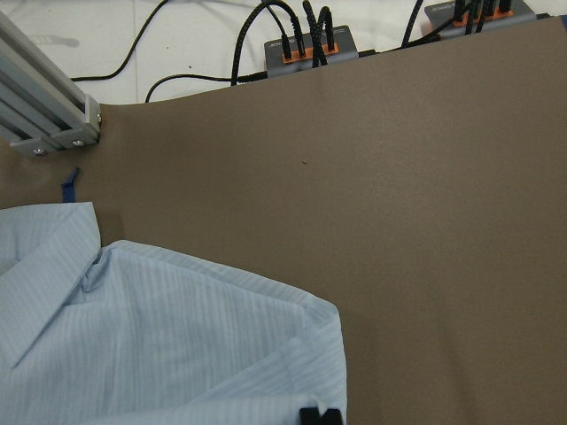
Input: the spot at (283, 189) further than 160 mm from cam
Output: yep
Input: What is the depth value of the spot at (244, 368)? A rough figure will do.
Output: 260 mm
Input: Tell me how far into the scene the spot at (350, 104) sits, measured from the camera. A rough figure will do.
Output: 312 mm
Input: How far from the camera would you say the spot at (70, 200) is? A rough figure will do.
Output: 314 mm
Input: Check whether the distance from the camera to the spot at (506, 365) is below 600 mm.
Output: yep
Input: Tell me how far into the scene the spot at (238, 357) sits, measured from the camera. A rough figure will do.
Output: 263 mm
Input: Distance from camera to the spot at (179, 405): does it exceed 500 mm?
Output: nope
Input: What's the distance between the spot at (179, 405) and the spot at (350, 104)? A rough figure will do.
Output: 241 mm
